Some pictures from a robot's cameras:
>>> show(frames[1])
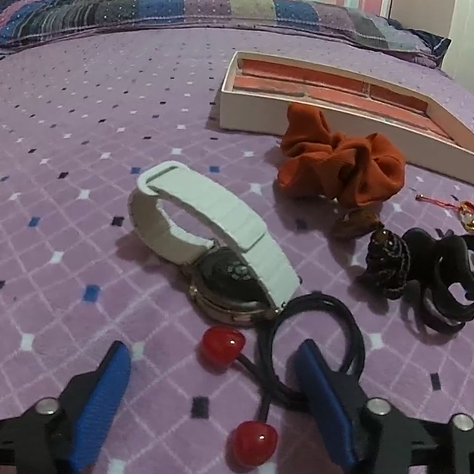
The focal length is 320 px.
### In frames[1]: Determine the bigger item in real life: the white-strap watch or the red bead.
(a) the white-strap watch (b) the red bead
(a) the white-strap watch

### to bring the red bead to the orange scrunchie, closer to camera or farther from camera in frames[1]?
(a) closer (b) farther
(b) farther

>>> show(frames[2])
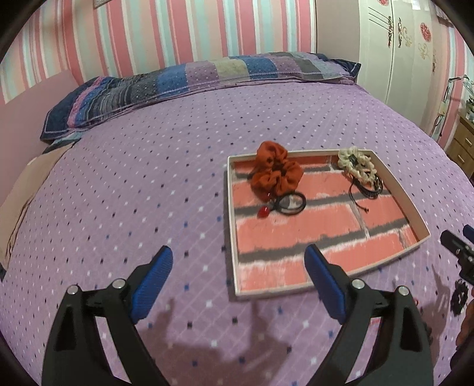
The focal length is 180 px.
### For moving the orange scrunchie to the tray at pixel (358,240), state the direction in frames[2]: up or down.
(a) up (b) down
(b) down

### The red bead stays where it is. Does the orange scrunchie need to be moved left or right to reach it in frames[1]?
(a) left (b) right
(a) left

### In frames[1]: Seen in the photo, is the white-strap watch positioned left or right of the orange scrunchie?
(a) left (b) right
(a) left

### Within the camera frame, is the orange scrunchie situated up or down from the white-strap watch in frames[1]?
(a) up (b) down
(a) up

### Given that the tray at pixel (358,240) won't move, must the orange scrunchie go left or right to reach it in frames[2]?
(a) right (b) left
(a) right

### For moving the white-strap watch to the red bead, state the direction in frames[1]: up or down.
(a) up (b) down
(b) down

